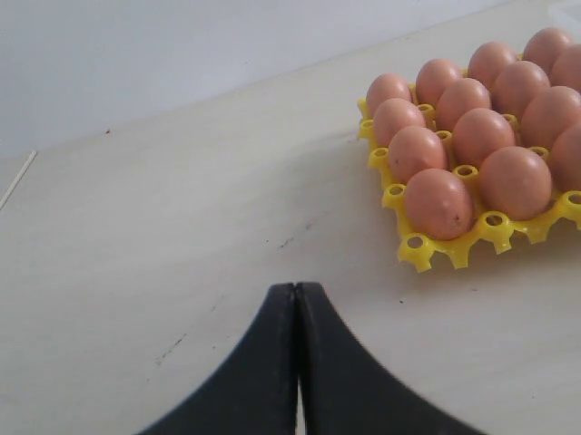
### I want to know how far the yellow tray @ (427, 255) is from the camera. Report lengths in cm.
I'd estimate 27.9 centimeters.

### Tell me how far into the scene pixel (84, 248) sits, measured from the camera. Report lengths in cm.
43.5 centimeters from the camera.

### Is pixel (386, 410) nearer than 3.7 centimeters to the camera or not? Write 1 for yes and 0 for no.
0

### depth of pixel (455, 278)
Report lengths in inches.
Looks like 11.6 inches.

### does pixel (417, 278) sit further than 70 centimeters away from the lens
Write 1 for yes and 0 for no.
0

